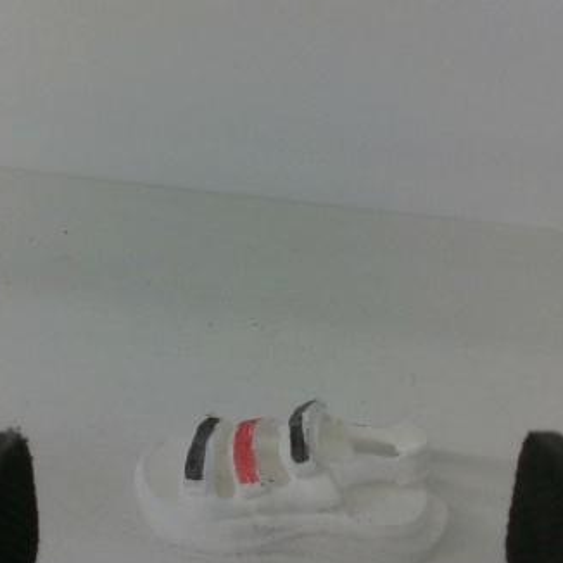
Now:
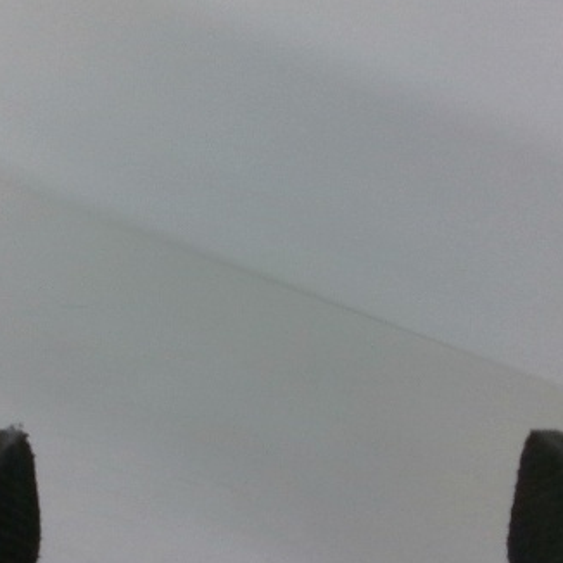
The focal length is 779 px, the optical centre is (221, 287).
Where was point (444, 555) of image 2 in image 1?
[460, 340]
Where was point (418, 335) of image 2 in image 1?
[395, 215]
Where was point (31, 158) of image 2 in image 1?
[8, 137]
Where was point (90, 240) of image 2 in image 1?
[76, 194]
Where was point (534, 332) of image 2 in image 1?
[497, 181]
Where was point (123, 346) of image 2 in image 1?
[123, 251]
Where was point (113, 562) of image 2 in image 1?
[150, 379]
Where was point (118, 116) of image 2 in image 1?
[78, 73]
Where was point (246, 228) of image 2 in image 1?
[214, 152]
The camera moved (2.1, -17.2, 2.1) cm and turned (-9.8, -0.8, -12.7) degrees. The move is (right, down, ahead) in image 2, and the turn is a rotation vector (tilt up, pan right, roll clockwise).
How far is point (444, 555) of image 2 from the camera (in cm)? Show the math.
In image 1: (460, 340)
Lens distortion: small
With the camera's turn undone = (460, 340) rotated by (9.8, 0.8, 12.7) degrees = (468, 260)
Disparity in y = 260 − 555 = -295 px
Pixels from centre = 260 − 287 = -27 px
Depth = (focal length × move down − pixels from centre × move ahead) / disparity = (779 × (-17.2) − (-27) × 2.1) / (-295) = (-13398.8 − (-56.7)) / (-295) = -13342.1 / (-295) = 45.2 cm
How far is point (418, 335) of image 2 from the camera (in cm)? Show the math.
In image 1: (395, 215)
Lens distortion: small
With the camera's turn undone = (395, 215) rotated by (9.8, 0.8, 12.7) degrees = (438, 121)
Disparity in y = 121 − 335 = -214 px
Pixels from centre = 121 − 287 = -166 px
Depth = (focal length × move down − pixels from centre × move ahead) / disparity = (779 × (-17.2) − (-166) × 2.1) / (-214) = (-13398.8 − (-348.6)) / (-214) = -13050.2 / (-214) = 61.0 cm
